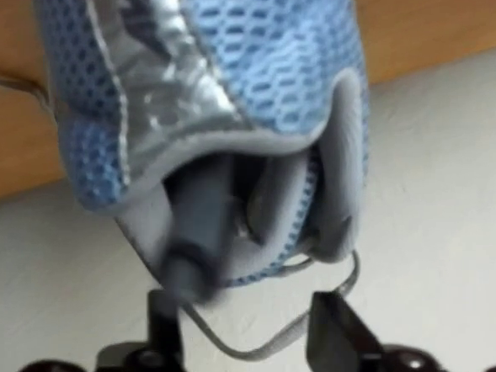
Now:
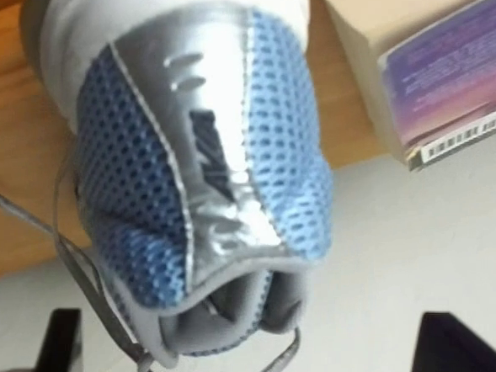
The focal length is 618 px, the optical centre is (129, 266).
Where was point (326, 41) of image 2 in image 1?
out of view
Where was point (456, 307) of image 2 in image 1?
out of view
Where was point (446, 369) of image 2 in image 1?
on the gripper
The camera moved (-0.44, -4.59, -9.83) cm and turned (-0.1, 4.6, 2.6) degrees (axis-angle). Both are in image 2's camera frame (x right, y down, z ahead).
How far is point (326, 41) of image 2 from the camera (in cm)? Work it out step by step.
Match in image 1: out of view, so can't triangulate
Depth by eye ≈ 25.2 cm
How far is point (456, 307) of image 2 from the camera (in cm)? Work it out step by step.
Match in image 1: out of view, so can't triangulate
Depth by eye ≈ 42.4 cm
